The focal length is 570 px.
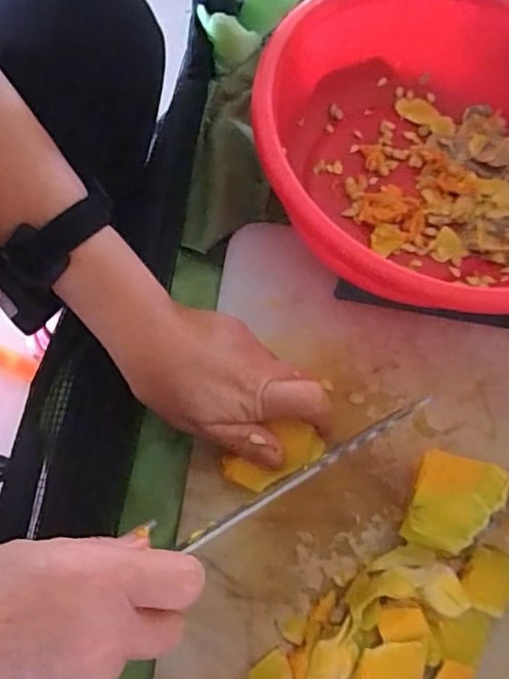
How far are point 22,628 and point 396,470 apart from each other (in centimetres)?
28.2

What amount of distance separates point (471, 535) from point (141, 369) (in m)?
0.224

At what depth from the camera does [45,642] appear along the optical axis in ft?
0.669

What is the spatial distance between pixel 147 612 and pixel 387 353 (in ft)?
0.896

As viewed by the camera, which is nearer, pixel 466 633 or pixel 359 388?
pixel 466 633

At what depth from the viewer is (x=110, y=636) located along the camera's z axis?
21.8cm

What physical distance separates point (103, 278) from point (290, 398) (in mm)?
135

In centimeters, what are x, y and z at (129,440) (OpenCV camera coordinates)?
(-9.3, 7.3, 40.5)

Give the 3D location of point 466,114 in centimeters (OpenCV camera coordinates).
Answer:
(17.9, -19.5, 51.7)

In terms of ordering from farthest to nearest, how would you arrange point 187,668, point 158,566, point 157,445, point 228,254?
point 228,254, point 157,445, point 187,668, point 158,566

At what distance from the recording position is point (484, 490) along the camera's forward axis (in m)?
0.367

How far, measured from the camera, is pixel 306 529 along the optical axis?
0.395 m

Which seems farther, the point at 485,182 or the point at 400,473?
the point at 485,182

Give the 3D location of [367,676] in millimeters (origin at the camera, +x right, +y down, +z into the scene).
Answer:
(66, 204, 361)

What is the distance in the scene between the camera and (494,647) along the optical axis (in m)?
0.388

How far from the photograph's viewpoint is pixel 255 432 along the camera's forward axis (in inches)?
13.98

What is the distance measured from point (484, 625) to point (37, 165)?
1.292 ft

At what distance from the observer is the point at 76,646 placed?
0.210 metres

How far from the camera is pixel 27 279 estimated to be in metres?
0.347

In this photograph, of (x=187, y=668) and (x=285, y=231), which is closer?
(x=187, y=668)

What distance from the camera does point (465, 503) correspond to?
0.366 m

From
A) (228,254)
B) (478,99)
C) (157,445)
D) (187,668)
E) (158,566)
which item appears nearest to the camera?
(158,566)

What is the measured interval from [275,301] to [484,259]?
0.168 metres
